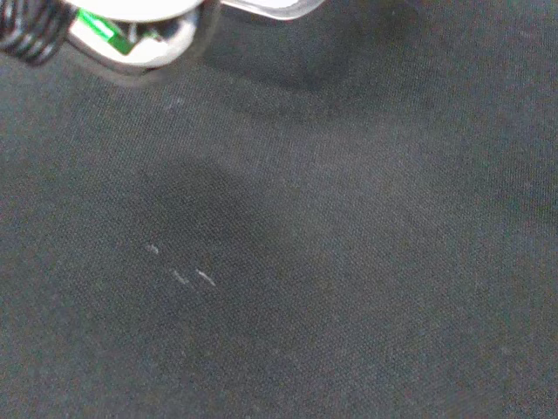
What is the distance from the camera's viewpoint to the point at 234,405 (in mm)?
122

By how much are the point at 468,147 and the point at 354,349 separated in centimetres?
6.7

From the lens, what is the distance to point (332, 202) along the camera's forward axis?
142 mm

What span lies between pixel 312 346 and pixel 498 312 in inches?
1.90

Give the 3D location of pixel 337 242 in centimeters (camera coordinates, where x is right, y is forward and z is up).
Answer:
(1.5, 13.8, -0.8)

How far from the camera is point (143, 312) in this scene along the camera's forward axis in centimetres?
12.7

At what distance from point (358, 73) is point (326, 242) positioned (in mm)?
53

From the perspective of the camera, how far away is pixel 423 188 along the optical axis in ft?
0.478

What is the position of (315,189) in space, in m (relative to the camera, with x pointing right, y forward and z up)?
(0.009, 0.142, 0.005)

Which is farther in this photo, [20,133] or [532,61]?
[532,61]

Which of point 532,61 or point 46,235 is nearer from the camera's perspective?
point 46,235

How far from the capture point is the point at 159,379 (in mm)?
122

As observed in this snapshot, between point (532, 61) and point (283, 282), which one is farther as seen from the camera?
point (532, 61)

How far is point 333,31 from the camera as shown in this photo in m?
0.161

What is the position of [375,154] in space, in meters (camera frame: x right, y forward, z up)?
(0.026, 0.148, 0.016)

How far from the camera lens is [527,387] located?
0.130 metres

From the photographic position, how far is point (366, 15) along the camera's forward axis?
164mm

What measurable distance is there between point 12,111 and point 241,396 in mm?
94

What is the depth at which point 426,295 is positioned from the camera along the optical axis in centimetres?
13.5

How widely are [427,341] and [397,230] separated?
2.9 cm

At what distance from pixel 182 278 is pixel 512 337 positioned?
0.083 metres
